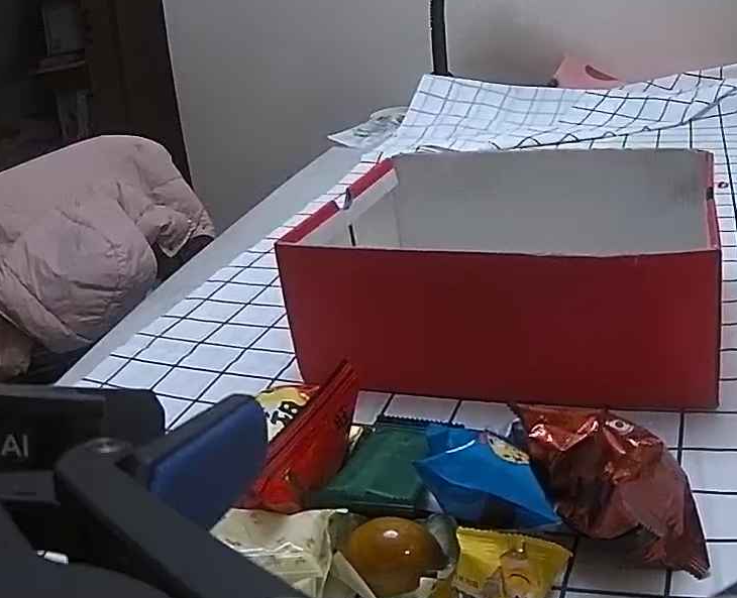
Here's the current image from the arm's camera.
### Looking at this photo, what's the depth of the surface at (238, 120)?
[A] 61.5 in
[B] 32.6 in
A

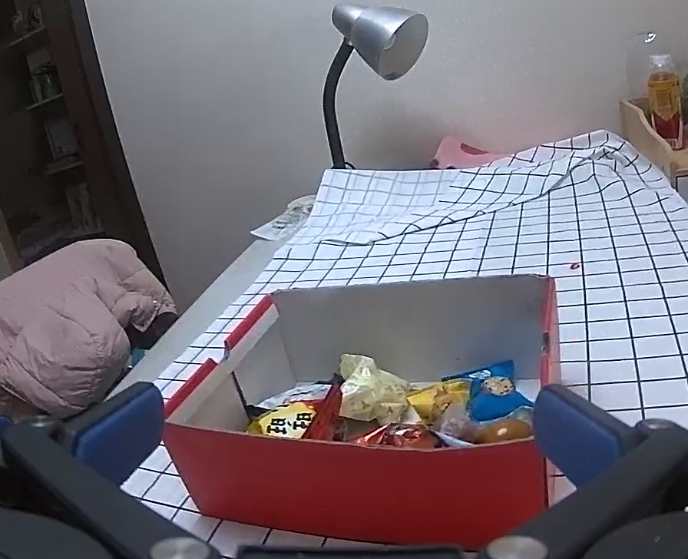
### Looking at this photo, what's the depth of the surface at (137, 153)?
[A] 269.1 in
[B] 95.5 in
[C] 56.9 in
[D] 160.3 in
C

